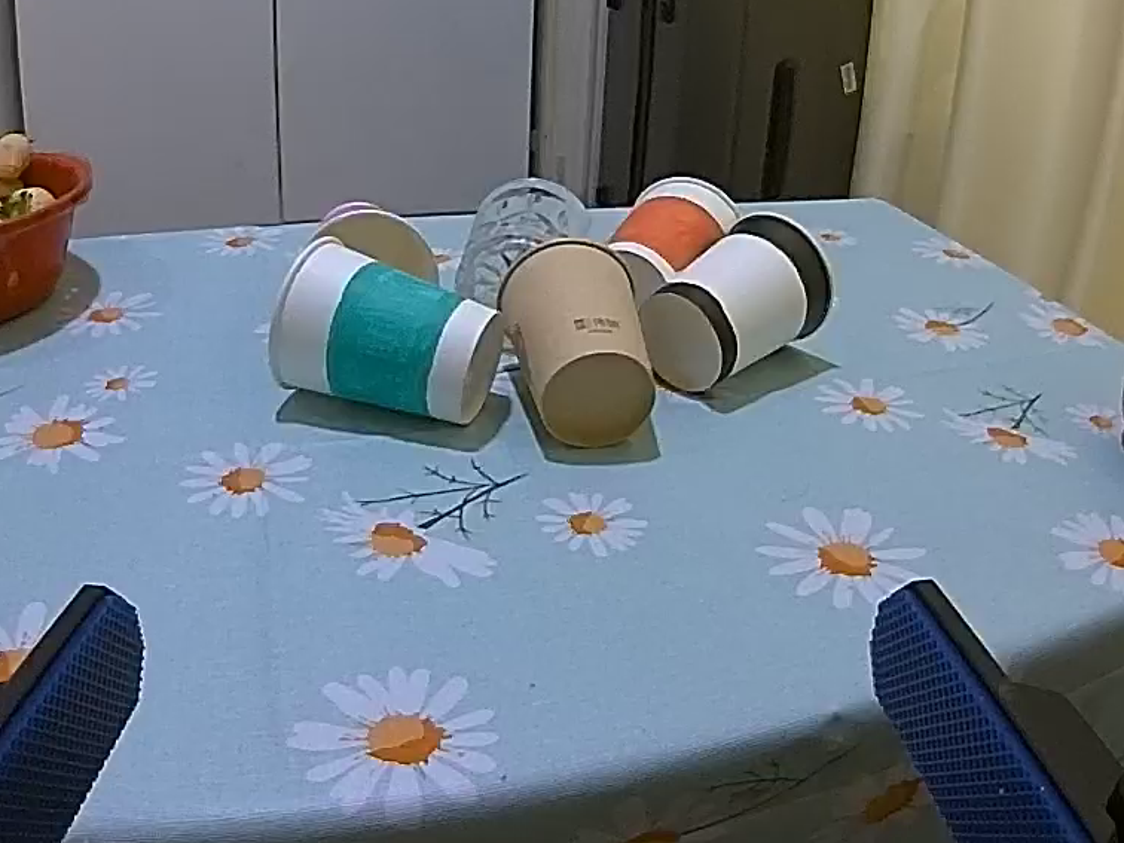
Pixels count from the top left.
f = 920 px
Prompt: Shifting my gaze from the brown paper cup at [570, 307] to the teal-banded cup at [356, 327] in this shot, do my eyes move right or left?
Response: left

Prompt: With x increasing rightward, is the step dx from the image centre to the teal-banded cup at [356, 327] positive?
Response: no

